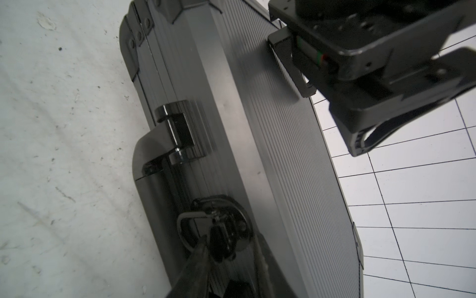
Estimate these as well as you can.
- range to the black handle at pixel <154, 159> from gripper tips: 2.8 inches
